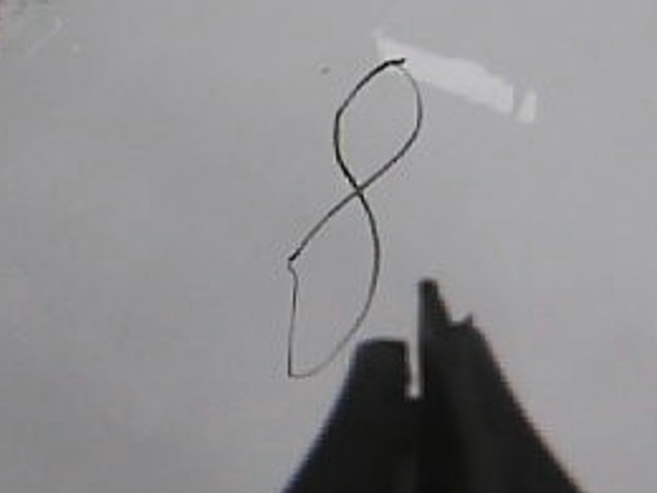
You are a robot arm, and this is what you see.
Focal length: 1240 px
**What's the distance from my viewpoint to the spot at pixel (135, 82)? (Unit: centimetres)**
roughly 58cm

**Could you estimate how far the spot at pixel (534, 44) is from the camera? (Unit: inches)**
roughly 19in

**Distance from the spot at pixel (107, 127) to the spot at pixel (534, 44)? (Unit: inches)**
roughly 9in

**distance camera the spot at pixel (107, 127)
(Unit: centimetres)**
roughly 59cm

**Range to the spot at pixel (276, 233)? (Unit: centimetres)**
roughly 53cm

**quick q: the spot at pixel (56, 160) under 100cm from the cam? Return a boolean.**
true

